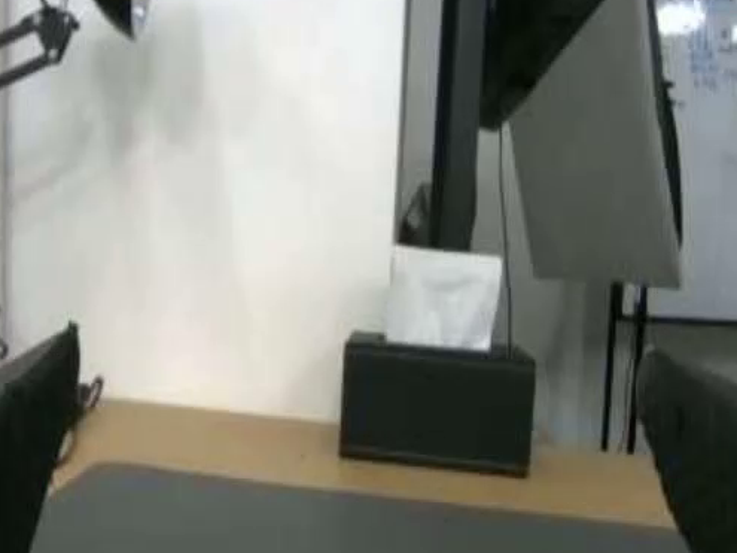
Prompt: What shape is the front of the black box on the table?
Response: The front of the black box is a rectangle.

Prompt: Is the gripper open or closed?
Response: The gripper is open, with its two fingers wide apart.

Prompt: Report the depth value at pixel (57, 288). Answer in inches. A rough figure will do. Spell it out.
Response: thirty-seven inches

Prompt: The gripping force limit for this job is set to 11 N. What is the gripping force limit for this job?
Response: The gripping force limit is 11 N.

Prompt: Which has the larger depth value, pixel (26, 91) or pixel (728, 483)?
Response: pixel (26, 91)

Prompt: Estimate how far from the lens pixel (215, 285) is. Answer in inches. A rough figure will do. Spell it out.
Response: thirty-six inches

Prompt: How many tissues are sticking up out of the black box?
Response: One tissue is sticking up out of the black box.

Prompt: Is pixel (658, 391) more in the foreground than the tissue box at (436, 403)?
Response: yes

